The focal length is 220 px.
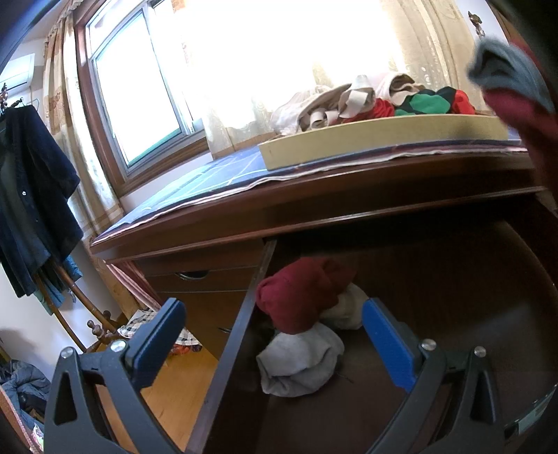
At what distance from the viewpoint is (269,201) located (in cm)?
19.1

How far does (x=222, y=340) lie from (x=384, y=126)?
51.2cm

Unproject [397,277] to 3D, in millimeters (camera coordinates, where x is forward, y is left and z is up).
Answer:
(228, -153, -47)

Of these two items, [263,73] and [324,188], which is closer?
[324,188]

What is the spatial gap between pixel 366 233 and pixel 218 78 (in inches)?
27.39

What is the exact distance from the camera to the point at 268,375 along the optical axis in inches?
5.62

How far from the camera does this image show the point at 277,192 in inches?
7.21

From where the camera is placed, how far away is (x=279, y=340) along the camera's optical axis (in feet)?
0.516

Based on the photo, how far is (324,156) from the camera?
0.649ft

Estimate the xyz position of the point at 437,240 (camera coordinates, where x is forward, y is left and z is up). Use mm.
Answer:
(248, -242, -2)

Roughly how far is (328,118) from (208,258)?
243mm

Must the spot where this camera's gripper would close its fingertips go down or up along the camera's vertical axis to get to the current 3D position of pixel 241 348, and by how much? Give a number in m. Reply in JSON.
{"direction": "down", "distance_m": 0.042}

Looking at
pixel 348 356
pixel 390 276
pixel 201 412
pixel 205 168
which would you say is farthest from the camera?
pixel 205 168

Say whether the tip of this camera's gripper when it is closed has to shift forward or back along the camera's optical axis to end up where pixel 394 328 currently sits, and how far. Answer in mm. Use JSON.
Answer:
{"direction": "back", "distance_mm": 56}

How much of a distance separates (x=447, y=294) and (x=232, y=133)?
0.780 m

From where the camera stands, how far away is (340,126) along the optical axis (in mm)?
175

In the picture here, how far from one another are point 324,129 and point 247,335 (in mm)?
192

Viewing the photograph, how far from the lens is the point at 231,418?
0.331ft

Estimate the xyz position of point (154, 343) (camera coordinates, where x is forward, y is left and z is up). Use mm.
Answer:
(74, 52, -45)

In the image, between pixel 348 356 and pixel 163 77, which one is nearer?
pixel 348 356

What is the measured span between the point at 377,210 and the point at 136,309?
5.066 ft

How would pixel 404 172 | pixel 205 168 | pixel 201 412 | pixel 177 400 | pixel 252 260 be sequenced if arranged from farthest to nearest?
pixel 177 400, pixel 205 168, pixel 252 260, pixel 404 172, pixel 201 412

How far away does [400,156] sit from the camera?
14.7 cm

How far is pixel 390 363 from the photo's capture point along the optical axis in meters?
0.069

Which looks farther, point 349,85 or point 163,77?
point 163,77

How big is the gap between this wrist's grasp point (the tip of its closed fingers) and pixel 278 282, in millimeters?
23

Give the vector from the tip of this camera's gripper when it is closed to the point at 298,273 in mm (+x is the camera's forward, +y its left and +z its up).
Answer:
(26, -19, 9)
